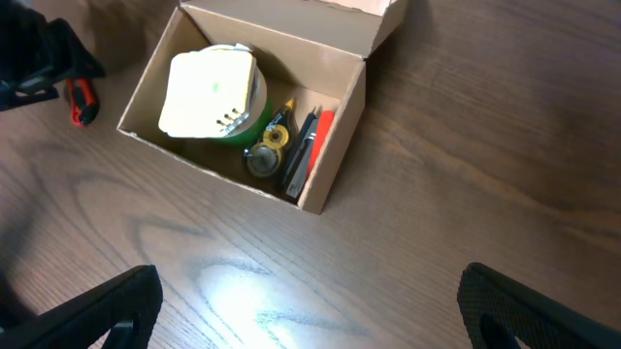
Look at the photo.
**Question:** How far ahead along the tool axis is the box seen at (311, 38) from the TCP in centimeters? Leave out the unit.
**Answer:** 22.0

**Question:** For a straight-on approach to the box, what lateral and vertical repositioning does the gripper need first in centimeters? Leave out the unit. Use signs: + is right and up.
**Answer:** (0.2, 6.5)

